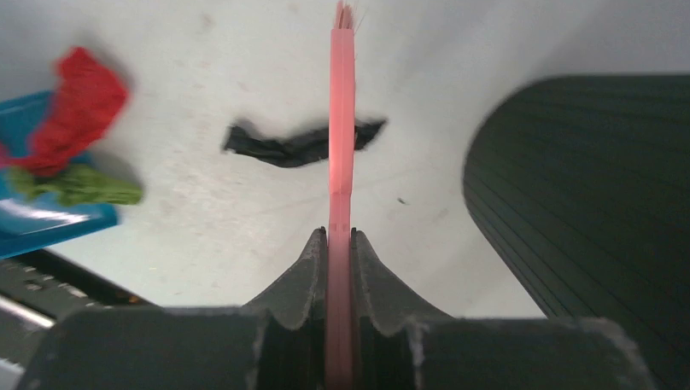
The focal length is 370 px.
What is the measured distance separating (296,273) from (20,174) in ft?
1.03

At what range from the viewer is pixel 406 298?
81 mm

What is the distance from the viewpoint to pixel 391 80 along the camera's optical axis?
0.33 meters

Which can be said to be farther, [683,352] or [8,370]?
[8,370]

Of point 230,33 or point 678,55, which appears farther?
point 678,55

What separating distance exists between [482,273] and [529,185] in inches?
7.80

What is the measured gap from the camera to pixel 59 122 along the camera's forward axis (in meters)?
0.29

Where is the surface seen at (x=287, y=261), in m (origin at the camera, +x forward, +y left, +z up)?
(0.388, 0.061, -0.070)

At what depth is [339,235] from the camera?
0.12m

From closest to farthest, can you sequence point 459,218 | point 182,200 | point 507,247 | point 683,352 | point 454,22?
point 683,352
point 507,247
point 454,22
point 182,200
point 459,218

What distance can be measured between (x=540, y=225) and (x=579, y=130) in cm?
6.5

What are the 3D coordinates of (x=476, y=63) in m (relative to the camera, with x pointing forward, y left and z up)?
(0.334, -0.120, 0.120)

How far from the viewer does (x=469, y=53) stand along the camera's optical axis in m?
0.33

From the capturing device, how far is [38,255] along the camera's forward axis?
345mm

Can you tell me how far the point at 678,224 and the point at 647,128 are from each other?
6.7cm

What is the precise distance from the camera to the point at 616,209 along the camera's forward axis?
0.18 m

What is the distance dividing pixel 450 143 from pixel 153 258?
318 mm

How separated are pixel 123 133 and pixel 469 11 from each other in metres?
0.32

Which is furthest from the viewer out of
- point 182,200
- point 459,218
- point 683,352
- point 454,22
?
point 459,218

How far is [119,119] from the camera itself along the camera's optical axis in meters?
0.32

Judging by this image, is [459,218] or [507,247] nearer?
[507,247]

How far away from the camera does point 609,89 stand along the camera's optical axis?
0.24 m

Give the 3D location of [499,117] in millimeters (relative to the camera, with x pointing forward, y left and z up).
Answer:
(332, -140, 70)
